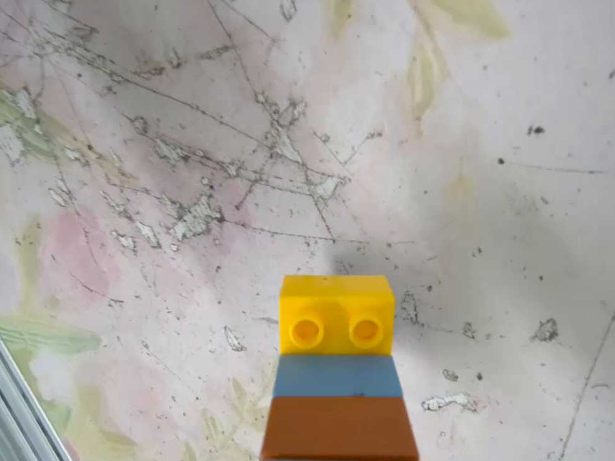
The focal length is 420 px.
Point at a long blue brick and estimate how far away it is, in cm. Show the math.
Position in the image: (307, 374)
Edge pixels: (276, 375), (397, 375)
Size in pixels = 397 - 276 = 121 px
True size ≈ 3.1 cm
Distance from the camera = focal length * true size / size in pixels = 420 * 3.1 / 121 = 10.8 cm
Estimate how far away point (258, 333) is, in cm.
21.3
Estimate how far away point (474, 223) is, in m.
0.156
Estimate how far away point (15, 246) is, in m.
0.284
